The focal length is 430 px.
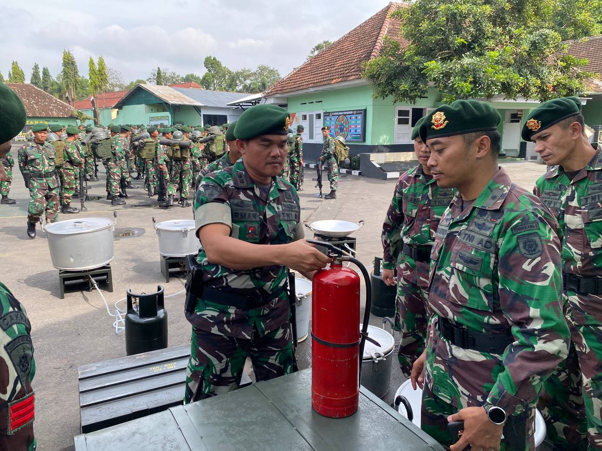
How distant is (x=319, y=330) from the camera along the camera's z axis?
1.53 m

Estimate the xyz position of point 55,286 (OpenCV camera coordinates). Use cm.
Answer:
(-330, 82, 573)

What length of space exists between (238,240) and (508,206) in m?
1.09

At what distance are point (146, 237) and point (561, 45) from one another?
44.2ft

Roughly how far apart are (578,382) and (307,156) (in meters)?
19.1

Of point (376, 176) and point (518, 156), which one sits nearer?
point (376, 176)

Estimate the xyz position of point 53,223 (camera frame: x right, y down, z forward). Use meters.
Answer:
(-2.92, -0.02, 5.02)

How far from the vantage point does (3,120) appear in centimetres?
114

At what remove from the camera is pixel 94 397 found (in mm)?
2539

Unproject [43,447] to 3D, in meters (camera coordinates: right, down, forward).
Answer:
(-1.68, 1.45, 2.78)

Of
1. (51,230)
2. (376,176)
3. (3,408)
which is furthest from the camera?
(376,176)

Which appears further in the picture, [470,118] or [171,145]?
[171,145]

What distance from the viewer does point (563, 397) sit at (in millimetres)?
2680

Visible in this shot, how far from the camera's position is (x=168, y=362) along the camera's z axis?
2.98 meters

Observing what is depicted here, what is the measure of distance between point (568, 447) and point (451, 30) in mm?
12989

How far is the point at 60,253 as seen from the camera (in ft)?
16.3

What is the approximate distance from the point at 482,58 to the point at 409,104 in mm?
5708

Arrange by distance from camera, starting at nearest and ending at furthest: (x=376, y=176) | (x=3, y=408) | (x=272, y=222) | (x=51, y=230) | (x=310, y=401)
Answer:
(x=3, y=408), (x=310, y=401), (x=272, y=222), (x=51, y=230), (x=376, y=176)

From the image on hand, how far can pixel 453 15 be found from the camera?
12672 mm

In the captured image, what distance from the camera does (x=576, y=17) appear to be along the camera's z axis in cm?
1454

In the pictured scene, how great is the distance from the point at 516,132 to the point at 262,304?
78.9 feet

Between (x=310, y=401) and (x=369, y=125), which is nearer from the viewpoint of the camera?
(x=310, y=401)

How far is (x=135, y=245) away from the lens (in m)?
7.72
